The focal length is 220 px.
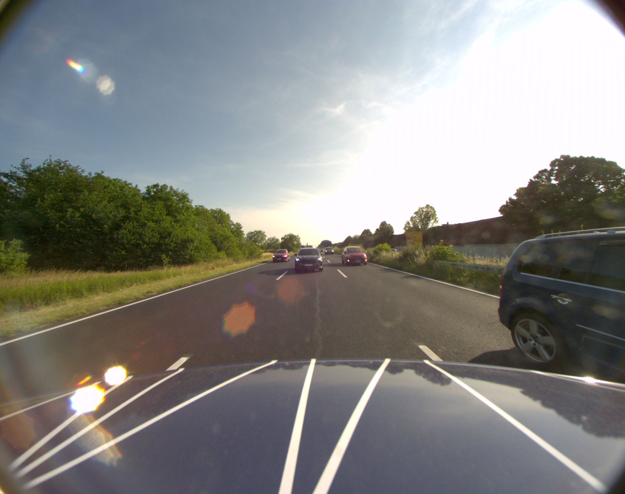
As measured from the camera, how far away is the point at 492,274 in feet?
10.7

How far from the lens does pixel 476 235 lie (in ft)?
117

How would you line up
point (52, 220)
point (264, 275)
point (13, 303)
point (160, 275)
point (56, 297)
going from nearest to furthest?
point (13, 303) → point (56, 297) → point (264, 275) → point (160, 275) → point (52, 220)

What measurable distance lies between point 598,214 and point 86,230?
54579 millimetres

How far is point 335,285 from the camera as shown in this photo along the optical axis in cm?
938

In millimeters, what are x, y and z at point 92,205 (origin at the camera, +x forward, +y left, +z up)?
(22796, 22979, 4514)

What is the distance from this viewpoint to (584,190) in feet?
67.8

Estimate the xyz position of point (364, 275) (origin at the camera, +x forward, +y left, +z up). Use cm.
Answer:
(1251, -292, -148)

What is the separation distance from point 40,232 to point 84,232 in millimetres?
6109

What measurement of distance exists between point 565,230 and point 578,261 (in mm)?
29896

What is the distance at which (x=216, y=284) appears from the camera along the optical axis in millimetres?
10782

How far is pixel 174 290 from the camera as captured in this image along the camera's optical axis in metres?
9.55

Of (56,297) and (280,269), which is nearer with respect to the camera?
(56,297)

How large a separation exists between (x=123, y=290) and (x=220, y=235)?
20.6 m

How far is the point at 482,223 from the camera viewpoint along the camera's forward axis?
3627 centimetres

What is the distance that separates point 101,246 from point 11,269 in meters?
6.49

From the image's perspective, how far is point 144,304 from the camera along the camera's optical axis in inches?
281

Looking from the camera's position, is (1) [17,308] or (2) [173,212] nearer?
(1) [17,308]

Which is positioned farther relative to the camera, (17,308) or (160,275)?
(160,275)

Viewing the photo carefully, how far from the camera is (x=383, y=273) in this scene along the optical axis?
43.7ft

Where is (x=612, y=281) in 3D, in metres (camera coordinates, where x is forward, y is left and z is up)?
(2.94, -4.00, -0.43)

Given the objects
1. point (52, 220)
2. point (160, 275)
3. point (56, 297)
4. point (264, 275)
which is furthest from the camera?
point (52, 220)

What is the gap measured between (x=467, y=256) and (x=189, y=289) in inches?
404
